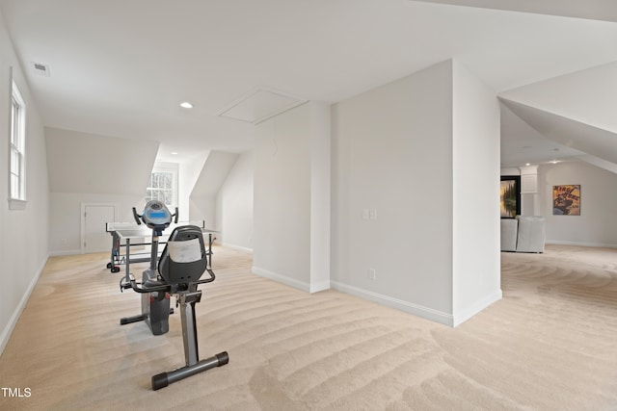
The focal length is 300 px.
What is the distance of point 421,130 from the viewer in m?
3.06

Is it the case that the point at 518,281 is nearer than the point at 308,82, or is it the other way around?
the point at 308,82

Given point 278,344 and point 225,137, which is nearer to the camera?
point 278,344

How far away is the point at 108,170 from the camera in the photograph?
686 centimetres

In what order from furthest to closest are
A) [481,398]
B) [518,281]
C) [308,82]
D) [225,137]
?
[225,137], [518,281], [308,82], [481,398]

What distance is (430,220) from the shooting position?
2979 mm

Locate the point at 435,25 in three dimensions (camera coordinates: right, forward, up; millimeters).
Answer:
(978, 2314, 1391)

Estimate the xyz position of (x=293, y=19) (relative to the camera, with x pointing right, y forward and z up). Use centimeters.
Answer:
(-11, 226, 140)

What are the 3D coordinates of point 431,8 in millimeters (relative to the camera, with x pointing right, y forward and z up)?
(864, 2107, 1389)

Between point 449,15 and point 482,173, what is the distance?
5.71ft

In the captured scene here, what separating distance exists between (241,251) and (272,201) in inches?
131

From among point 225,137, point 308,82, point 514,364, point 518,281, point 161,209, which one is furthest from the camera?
point 225,137

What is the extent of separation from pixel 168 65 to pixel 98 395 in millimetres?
2861

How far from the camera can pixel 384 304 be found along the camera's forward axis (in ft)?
11.0

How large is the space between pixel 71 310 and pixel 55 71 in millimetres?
2547

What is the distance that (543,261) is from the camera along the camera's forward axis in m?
6.10

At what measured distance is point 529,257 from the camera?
660 cm

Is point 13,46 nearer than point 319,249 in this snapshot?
Yes

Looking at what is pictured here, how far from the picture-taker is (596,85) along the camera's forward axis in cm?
296

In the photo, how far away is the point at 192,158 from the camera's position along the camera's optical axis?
335 inches

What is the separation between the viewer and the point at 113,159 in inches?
263

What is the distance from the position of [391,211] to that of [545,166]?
9.28m

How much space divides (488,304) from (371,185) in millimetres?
1846
